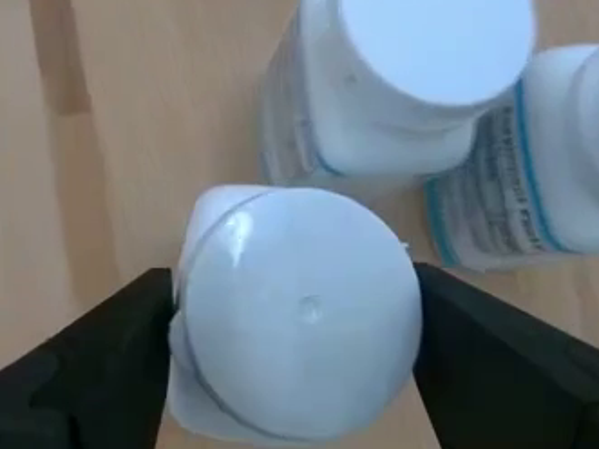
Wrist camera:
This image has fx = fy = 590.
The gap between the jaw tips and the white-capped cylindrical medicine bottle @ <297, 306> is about 1.9 centimetres.
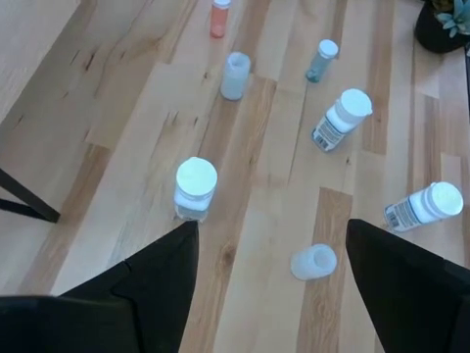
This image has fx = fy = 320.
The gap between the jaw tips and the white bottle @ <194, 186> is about 19.8 centimetres.
